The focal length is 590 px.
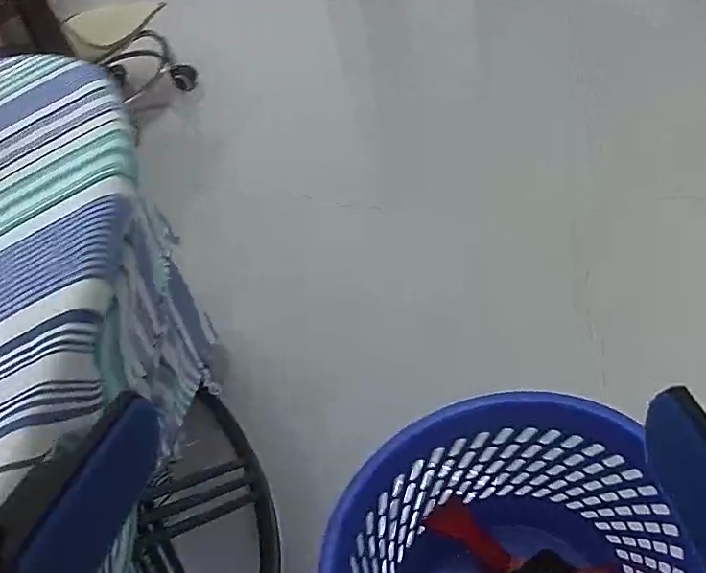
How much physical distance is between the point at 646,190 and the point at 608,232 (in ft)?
0.404

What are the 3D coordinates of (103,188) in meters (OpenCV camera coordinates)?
(-0.131, -0.049, 0.287)

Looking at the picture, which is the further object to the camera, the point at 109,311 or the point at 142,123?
the point at 142,123

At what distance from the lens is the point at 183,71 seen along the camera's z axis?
1254 mm

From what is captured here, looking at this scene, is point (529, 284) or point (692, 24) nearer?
point (529, 284)

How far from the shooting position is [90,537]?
0.278 ft

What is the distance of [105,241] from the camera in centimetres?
26.1

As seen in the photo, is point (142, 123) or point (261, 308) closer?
point (261, 308)

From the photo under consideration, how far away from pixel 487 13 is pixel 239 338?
102.5 centimetres

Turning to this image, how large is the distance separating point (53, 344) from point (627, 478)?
0.385m

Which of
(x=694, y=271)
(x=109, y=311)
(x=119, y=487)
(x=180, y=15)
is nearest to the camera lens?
(x=119, y=487)

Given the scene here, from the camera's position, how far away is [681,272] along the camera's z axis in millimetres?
739

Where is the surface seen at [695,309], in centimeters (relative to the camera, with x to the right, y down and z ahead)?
(45.8, 3.9, 69.8)

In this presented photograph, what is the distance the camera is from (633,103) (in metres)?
1.001

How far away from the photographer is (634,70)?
1073mm

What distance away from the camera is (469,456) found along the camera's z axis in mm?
442

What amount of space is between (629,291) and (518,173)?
287 millimetres

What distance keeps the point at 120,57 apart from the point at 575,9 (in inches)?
44.97

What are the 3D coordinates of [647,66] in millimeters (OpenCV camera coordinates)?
(623, -463, 1081)

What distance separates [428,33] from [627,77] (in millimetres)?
482

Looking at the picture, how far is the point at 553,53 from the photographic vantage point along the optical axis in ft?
3.786

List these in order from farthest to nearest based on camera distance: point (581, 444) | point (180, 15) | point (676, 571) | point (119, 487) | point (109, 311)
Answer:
point (180, 15) > point (581, 444) > point (676, 571) > point (109, 311) > point (119, 487)

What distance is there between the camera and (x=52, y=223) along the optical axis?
0.905ft
